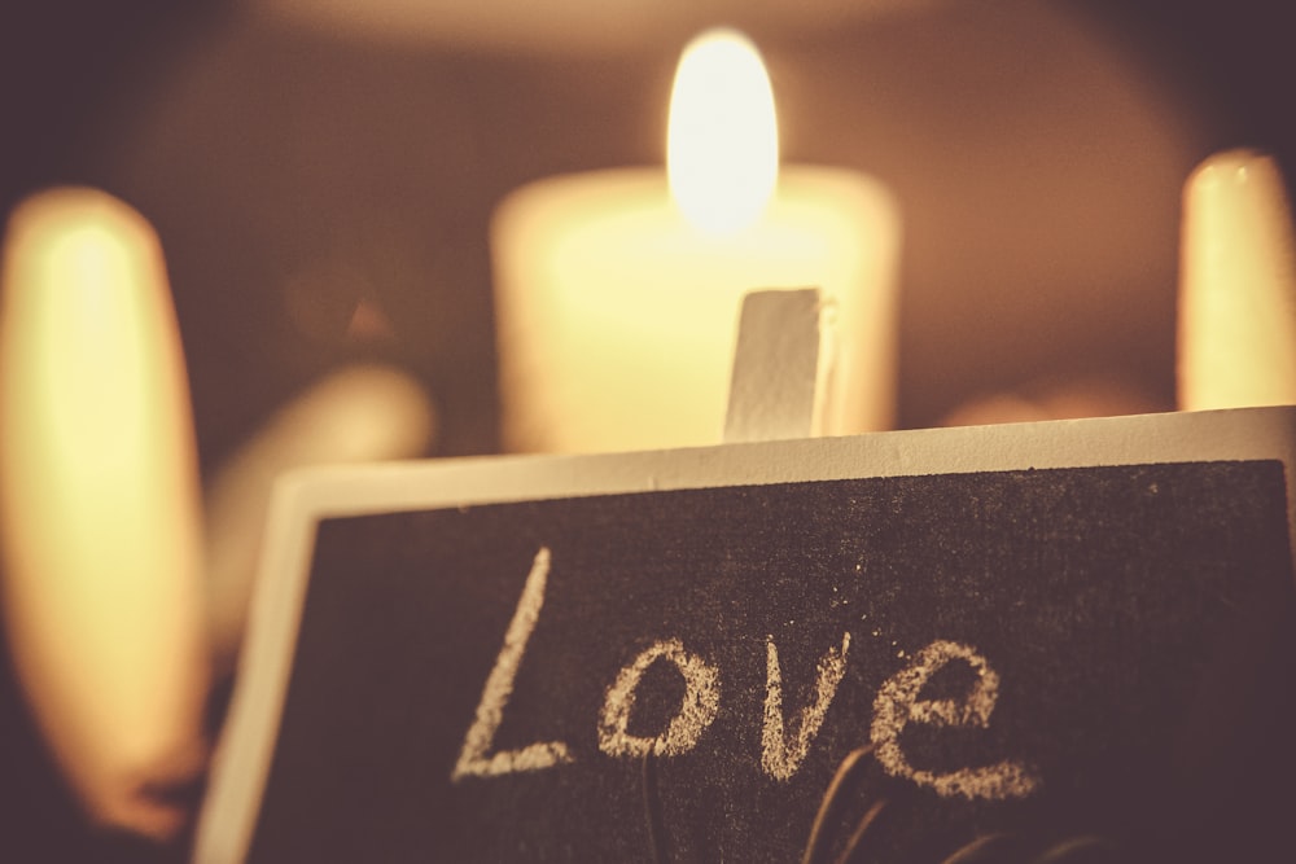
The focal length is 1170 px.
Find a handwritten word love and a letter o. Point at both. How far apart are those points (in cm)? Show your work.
Handwritten word love: pixel (773, 729), depth ≈ 7.7 cm
Letter o: pixel (683, 718), depth ≈ 8.0 cm
Offset in the image plane ≈ 0.6 cm
Depth offset = 8.0 − 7.7 = 0.3 cm
Distance = √(offset in the image plane² + depth offset²) = √(0.6² + 0.3²) = 0.7 cm
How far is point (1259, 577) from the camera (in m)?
0.069
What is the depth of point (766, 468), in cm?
8.3
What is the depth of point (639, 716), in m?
0.081
